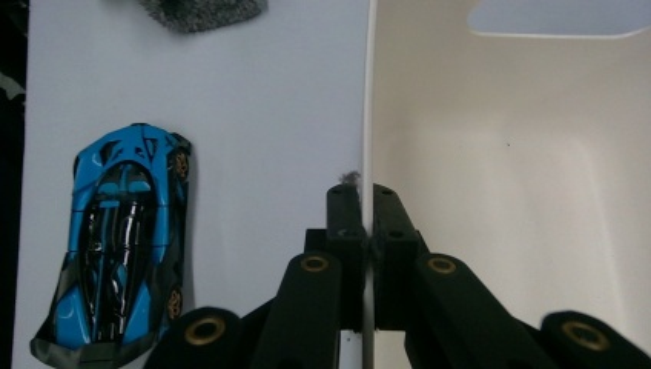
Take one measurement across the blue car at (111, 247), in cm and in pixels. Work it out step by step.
True size ≈ 6.8 cm
Edges: (69, 237), (182, 265)
Apparent size = √((182 - 69)² + (265 - 237)²) = 116 px
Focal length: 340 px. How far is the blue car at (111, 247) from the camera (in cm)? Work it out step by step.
Depth = focal length · true size / apparent size = 340 · 6.8 / 116 = 19.9 cm
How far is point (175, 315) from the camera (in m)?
0.205
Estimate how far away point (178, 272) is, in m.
0.210
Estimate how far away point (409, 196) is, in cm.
21.6
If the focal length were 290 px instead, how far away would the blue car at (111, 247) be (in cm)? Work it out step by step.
Depth = focal length · true size / apparent size = 290 · 6.8 / 116 = 17.0 cm
